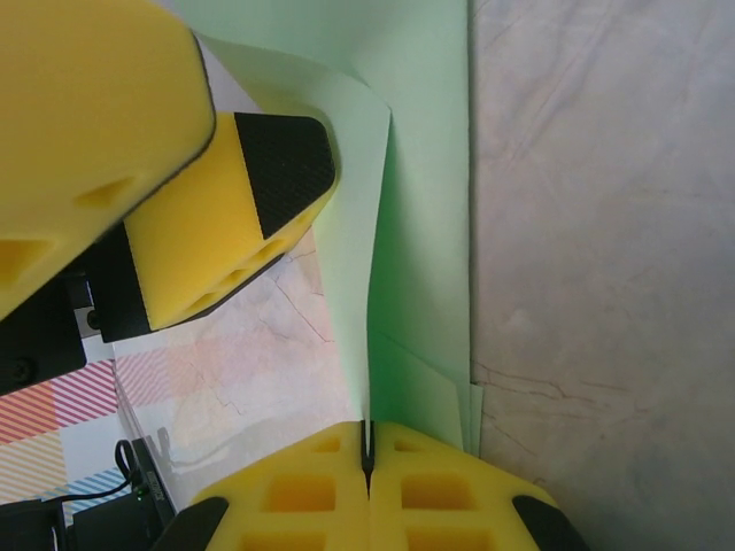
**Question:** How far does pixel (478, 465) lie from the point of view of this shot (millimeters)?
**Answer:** Around 70 millimeters.

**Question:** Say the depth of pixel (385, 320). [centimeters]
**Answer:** Looks like 9.4 centimeters.

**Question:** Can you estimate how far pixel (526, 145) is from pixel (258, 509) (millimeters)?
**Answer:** About 62 millimeters.

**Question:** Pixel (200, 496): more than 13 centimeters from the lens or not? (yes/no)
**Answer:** no

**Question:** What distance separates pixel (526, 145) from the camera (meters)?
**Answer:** Depth: 0.063 meters.

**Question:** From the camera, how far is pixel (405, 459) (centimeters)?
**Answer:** It's roughly 7.3 centimeters from the lens.

